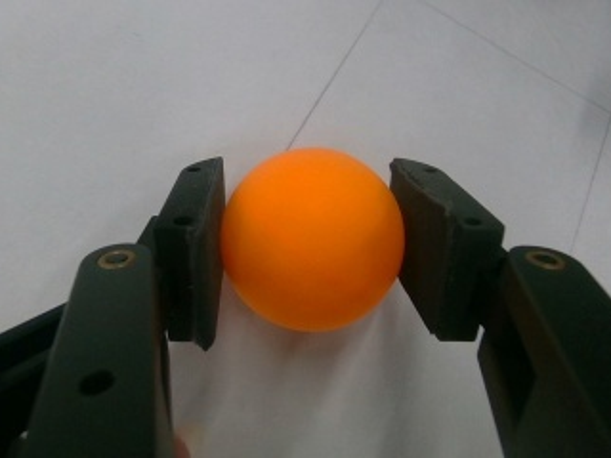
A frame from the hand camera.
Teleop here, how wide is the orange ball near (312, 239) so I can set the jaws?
~34 mm
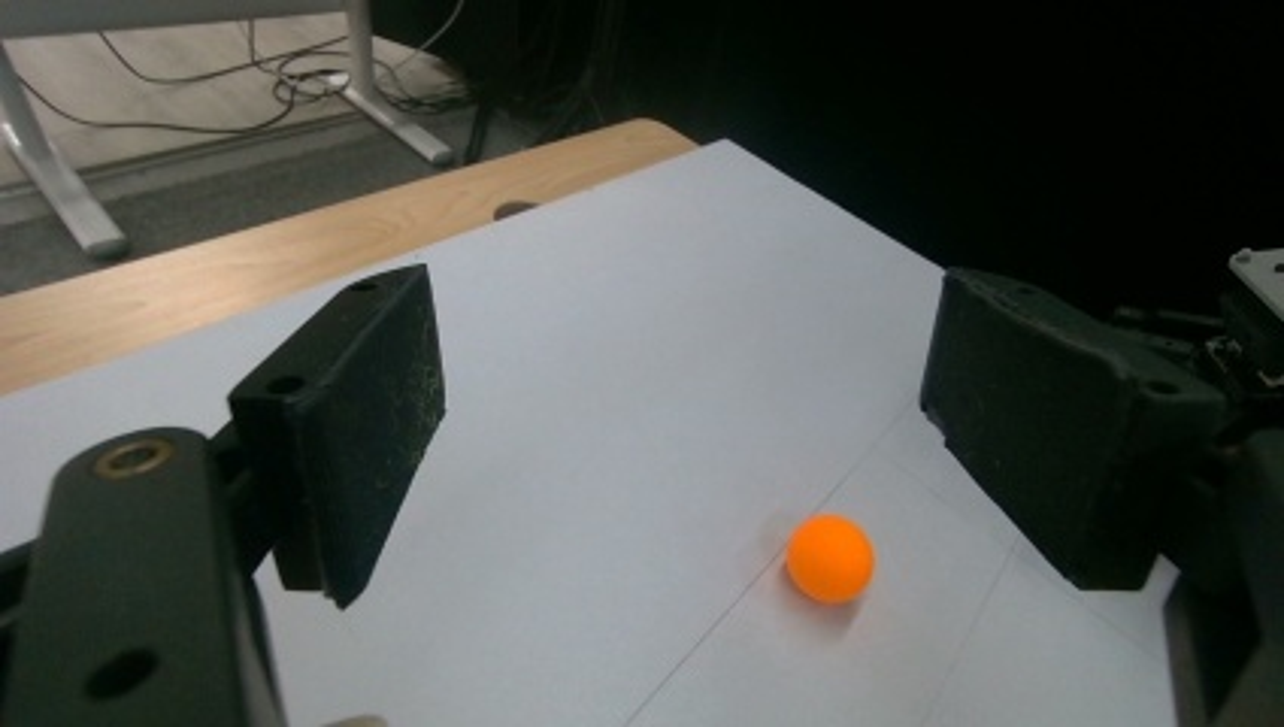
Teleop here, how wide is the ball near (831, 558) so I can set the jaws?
~40 mm
